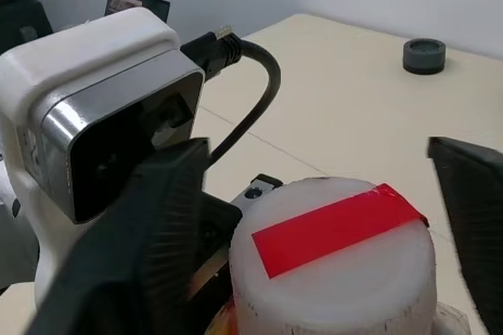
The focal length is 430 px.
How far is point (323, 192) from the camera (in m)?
0.10
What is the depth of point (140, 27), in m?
0.12
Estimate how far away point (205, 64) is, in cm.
13.7
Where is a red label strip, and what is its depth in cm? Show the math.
Pixel: (339, 224)
Opposite edges: (259, 254), (409, 203)
Apparent size = √((409 - 259)² + (254 - 203)²) = 158 px
Actual size ≈ 3.6 cm
Distance from the camera = focal length × actual size / apparent size = 430 × 3.6 / 158 = 9.8 cm
